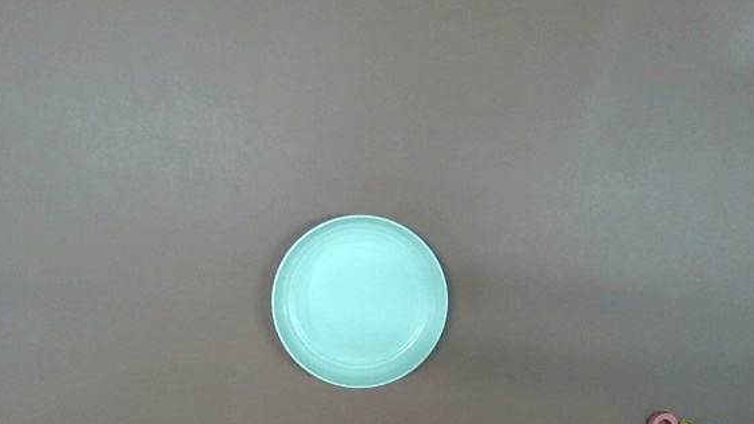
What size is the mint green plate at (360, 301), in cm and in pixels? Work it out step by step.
Real size ≈ 20.0 cm
Edges: (297, 363), (421, 239)
Apparent size = sqrt((421 - 297)^2 + (363 - 239)^2) = 175 px
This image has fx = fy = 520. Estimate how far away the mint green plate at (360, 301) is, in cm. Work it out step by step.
Depth = focal length * real size / apparent size = 520 * 20.0 / 175 = 59.4 cm
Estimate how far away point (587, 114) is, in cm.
58.8
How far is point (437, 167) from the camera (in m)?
0.593
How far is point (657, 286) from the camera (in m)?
0.619
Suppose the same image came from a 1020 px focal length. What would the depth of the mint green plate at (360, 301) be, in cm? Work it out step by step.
Depth = focal length * real size / apparent size = 1020 * 20.0 / 175 = 116.6 cm
